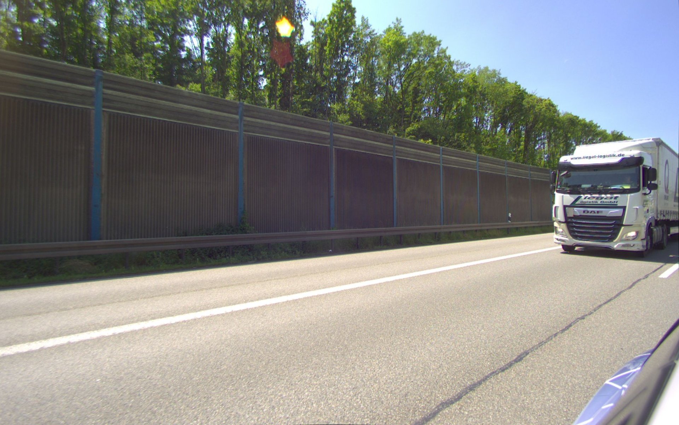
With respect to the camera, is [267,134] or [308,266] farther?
[267,134]

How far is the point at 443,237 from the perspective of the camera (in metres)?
16.2

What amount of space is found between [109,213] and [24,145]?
2.29m

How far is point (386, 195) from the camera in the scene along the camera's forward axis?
647 inches

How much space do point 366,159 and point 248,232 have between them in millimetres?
6531

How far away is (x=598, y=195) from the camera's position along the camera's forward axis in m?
11.6

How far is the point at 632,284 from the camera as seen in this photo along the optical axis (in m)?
7.09

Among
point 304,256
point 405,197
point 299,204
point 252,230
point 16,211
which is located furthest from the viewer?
point 405,197

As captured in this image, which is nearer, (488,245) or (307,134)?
(307,134)

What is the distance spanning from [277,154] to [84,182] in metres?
5.81

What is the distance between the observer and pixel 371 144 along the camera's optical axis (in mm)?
16042

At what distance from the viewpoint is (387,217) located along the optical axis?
53.9 ft

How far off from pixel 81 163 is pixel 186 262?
3.58m

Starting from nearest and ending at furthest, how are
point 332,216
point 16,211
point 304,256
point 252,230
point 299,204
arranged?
point 16,211 < point 304,256 < point 252,230 < point 299,204 < point 332,216

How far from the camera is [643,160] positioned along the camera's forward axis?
10.8 meters

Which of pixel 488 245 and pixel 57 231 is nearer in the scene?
pixel 57 231

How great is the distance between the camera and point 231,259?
9.78m

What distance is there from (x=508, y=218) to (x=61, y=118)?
24527 millimetres

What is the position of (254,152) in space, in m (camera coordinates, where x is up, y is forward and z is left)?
(1.87, 12.12, 2.78)

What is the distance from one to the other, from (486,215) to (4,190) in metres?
22.4

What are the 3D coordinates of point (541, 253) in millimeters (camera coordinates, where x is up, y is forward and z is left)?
(-1464, 11881, -6979)

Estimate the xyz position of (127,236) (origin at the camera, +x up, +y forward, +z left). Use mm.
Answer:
(-735, 9521, 5640)

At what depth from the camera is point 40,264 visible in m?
7.73
